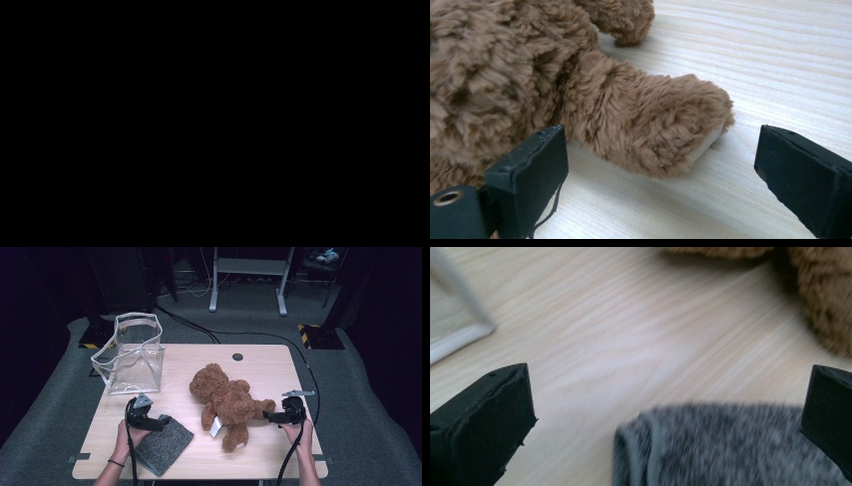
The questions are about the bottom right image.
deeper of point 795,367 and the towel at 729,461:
Point 795,367.
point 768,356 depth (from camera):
18.9 cm.
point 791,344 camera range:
19.4 cm.
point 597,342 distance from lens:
18.9 cm.
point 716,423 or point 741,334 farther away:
Point 741,334.
